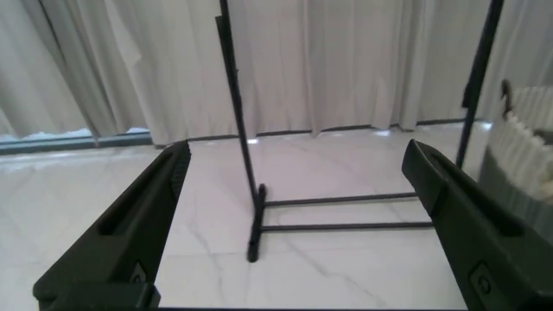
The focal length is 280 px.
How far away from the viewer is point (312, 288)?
85.1 cm

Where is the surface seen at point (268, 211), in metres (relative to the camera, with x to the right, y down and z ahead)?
(-0.029, 0.225, 1.169)

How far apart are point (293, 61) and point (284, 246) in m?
1.031

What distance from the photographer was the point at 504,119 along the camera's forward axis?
75.8 cm

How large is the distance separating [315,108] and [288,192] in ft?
2.000

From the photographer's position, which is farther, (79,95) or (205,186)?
(79,95)

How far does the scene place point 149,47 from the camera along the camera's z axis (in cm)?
149.4

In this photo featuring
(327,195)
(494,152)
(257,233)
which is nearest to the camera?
(494,152)

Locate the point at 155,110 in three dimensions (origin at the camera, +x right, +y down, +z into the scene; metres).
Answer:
(-0.703, -0.276, 1.636)

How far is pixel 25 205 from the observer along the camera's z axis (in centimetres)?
134.3

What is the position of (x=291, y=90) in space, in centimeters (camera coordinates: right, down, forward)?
(9.7, -39.5, 165.8)

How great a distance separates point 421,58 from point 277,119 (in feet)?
2.777

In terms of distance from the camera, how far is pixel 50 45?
1344 millimetres

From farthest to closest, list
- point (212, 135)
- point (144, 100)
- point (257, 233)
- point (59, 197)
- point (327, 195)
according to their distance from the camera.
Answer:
point (212, 135), point (144, 100), point (59, 197), point (327, 195), point (257, 233)

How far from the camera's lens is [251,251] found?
0.956 metres

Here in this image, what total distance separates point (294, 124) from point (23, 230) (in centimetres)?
141.9

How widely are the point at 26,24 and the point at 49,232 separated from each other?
1.145m

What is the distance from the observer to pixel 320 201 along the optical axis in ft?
3.804

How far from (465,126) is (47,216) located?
67.15 inches

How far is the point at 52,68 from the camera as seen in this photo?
1.404m

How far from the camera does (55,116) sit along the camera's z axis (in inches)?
69.23

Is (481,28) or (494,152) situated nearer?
(494,152)

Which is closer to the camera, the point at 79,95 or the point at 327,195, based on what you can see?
the point at 327,195
